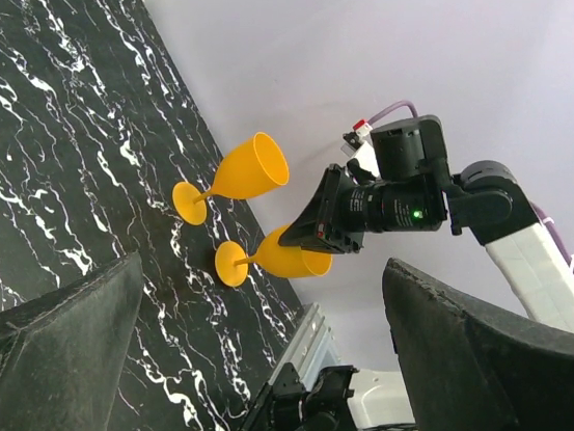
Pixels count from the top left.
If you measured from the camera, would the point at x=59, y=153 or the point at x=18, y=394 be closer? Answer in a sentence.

Of the point at x=59, y=153 and the point at x=18, y=394, the camera is closer to the point at x=18, y=394.

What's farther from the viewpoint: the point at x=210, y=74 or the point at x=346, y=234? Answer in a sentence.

From the camera's viewpoint, the farther of the point at x=210, y=74 and the point at x=346, y=234 is the point at x=210, y=74.

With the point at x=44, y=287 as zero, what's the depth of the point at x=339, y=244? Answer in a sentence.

Depth-wise, the point at x=339, y=244 exceeds the point at x=44, y=287 by 9.4 centimeters.

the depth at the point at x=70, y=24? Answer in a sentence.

Relative to the camera, the point at x=70, y=24 sits at a depth of 56.3 centimeters.

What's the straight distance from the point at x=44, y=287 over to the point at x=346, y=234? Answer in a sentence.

The direct distance between the point at x=44, y=287 and the point at x=346, y=234 works out to 33.7 centimeters.

